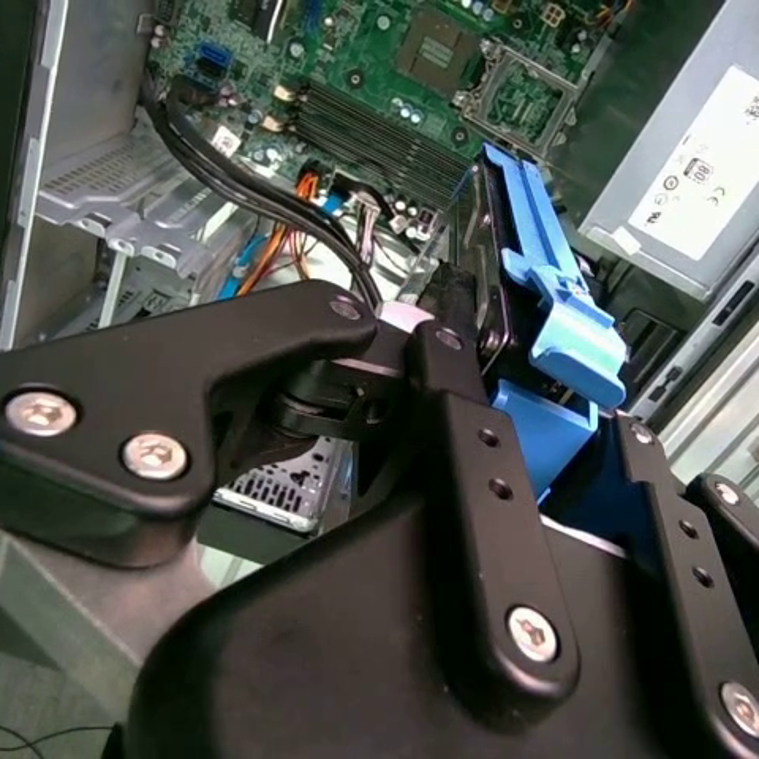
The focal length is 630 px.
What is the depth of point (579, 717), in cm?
6.6
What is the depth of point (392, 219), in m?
0.43
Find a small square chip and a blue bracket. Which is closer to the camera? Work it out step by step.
Small square chip: pixel (435, 56), depth ≈ 38.6 cm
Blue bracket: pixel (579, 348), depth ≈ 12.5 cm
Depths: 12.5 < 38.6
Answer: blue bracket
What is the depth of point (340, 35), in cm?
38.0
